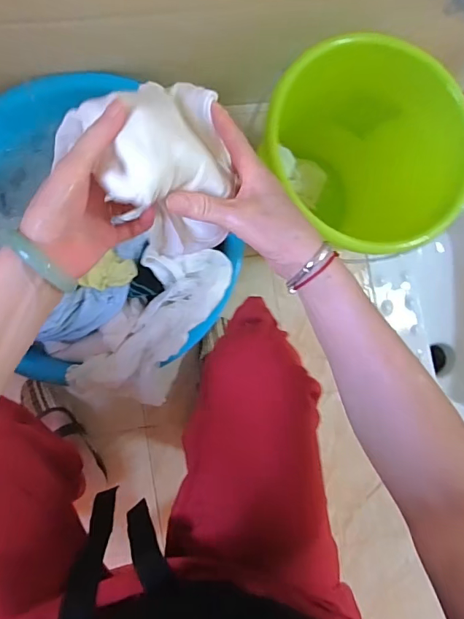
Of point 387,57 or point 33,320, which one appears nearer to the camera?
point 33,320

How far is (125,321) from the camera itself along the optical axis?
66.9cm

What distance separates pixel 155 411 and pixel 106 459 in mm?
128

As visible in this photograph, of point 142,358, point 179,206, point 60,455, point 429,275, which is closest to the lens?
point 179,206

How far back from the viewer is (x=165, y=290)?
68.2cm

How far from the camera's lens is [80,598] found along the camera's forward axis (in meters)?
0.361

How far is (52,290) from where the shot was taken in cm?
30.1

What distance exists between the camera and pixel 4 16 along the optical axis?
25.96 inches

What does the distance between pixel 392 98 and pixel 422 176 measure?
138mm

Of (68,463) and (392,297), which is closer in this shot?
(68,463)

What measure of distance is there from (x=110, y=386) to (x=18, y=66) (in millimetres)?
592

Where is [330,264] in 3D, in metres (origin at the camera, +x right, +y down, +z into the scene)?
(0.073, -0.036, 0.346)

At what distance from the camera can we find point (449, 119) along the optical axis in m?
0.658

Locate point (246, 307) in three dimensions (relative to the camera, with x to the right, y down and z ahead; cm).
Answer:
(1.4, -0.5, 54.9)

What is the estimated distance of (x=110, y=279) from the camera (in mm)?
655

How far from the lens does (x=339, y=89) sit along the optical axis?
2.533 feet

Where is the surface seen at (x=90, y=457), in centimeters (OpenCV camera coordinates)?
(-25.5, 25.7, 76.4)

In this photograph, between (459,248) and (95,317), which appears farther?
(459,248)

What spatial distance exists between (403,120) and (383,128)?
1.76 inches

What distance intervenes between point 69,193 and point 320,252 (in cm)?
19.4

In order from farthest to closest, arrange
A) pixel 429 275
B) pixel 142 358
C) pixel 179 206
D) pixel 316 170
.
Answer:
pixel 429 275
pixel 316 170
pixel 142 358
pixel 179 206

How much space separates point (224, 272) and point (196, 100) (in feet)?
1.065

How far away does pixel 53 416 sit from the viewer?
74.8cm
